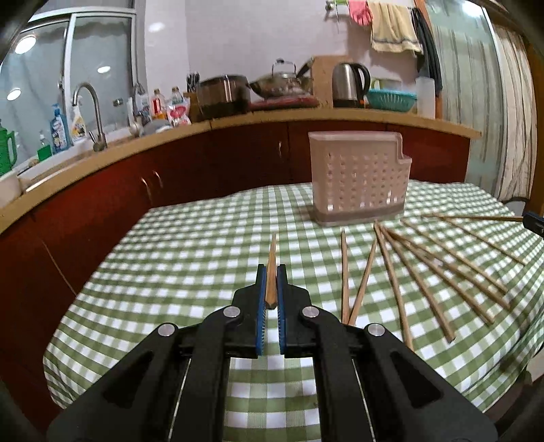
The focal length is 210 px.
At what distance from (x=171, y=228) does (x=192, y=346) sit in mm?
374

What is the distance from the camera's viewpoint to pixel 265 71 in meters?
1.123

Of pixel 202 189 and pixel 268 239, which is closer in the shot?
pixel 268 239

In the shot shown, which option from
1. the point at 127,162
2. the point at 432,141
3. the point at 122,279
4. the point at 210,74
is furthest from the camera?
the point at 210,74

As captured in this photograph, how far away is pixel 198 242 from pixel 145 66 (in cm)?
138.1

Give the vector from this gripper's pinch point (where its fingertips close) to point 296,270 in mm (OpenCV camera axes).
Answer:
(32, 29, 130)

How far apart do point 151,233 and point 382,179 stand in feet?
1.466

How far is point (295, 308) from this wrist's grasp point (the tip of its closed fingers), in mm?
46

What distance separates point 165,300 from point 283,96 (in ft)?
3.083

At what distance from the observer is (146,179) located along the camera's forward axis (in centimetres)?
57.5

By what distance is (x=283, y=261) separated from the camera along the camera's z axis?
27.8cm

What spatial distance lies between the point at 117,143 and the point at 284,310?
1.189 meters

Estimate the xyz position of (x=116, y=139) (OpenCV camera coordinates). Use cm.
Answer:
(-86.4, -44.7, 86.5)

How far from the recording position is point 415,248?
0.261 meters

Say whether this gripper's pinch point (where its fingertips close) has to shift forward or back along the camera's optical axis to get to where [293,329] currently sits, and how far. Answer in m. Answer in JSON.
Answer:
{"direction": "back", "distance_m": 0.058}

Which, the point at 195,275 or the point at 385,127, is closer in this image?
the point at 195,275

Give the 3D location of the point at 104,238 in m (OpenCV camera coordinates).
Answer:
(-0.468, 0.053, 0.447)

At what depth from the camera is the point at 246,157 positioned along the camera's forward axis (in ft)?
2.829

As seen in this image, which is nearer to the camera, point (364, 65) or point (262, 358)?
point (262, 358)

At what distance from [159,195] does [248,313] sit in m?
0.678

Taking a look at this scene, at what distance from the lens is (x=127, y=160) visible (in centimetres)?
49.7

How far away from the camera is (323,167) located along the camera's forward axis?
29.8 centimetres

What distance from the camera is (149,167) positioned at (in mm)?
583

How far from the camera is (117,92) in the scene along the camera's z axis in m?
0.912

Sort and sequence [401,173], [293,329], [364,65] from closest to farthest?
[293,329]
[401,173]
[364,65]

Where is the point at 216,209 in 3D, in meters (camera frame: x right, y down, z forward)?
(-0.120, -0.022, 0.443)

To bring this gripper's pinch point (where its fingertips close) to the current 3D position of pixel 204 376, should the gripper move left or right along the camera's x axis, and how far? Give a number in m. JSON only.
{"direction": "left", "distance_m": 0.020}
